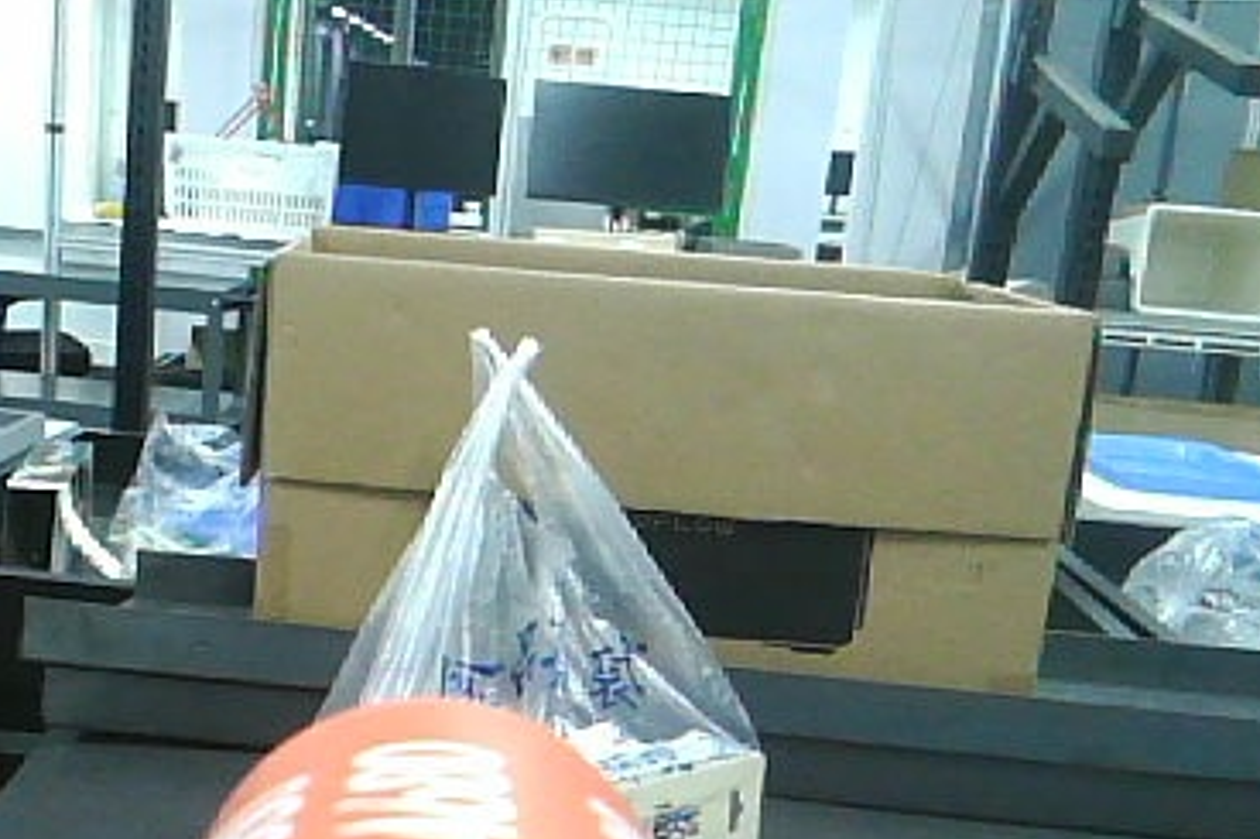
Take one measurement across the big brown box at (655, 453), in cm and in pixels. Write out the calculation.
True size ≈ 44.8 cm
Endpoints: (269, 417), (1071, 492)
Apparent size = √((1071 - 269)² + (492 - 417)²) = 805 px
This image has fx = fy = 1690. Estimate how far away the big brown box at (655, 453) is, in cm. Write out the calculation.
Distance = focal length × true size / apparent size = 1690 × 44.8 / 805 = 94.1 cm
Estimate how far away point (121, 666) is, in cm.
94.8
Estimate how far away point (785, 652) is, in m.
0.970
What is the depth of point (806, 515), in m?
0.946
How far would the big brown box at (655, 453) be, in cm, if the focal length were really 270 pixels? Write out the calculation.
Distance = focal length × true size / apparent size = 270 × 44.8 / 805 = 15.0 cm
